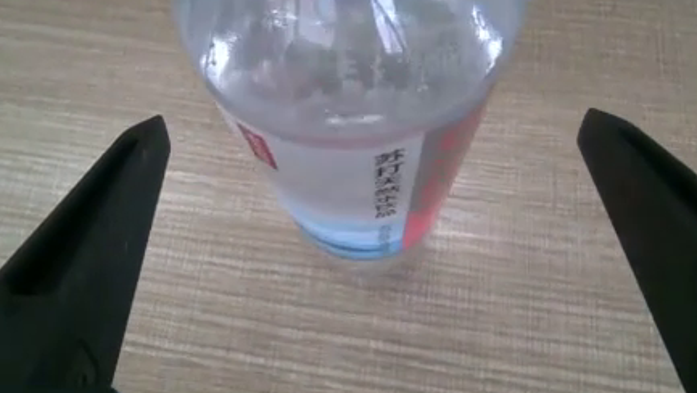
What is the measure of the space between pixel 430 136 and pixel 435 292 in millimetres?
143

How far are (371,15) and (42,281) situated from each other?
60 millimetres

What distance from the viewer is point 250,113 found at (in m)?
0.08

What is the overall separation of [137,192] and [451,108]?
0.06 m

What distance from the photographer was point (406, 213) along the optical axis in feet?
0.45

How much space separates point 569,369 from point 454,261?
0.06 meters

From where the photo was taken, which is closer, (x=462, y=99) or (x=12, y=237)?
(x=462, y=99)

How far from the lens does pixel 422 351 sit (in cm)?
21.4

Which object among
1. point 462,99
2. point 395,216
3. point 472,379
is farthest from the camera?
point 472,379

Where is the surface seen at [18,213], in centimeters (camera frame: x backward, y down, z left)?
(-23.9, 0.8, 15.2)

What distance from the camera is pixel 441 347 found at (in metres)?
0.21

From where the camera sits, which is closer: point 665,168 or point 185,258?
point 665,168

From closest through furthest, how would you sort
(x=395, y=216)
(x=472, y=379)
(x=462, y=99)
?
(x=462, y=99), (x=395, y=216), (x=472, y=379)

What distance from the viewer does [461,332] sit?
0.21 m

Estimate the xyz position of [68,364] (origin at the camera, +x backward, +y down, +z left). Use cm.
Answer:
(-7.3, 2.3, 3.9)

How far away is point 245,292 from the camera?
0.734ft

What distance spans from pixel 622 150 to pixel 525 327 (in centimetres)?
12.9

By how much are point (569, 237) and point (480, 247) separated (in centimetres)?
3.7

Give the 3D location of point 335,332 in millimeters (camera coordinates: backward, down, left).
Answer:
(-217, 54, 5)

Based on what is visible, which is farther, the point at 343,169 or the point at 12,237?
the point at 12,237

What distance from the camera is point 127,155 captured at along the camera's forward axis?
100mm

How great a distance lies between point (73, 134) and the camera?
24.9 cm

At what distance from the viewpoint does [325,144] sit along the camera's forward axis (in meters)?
0.08
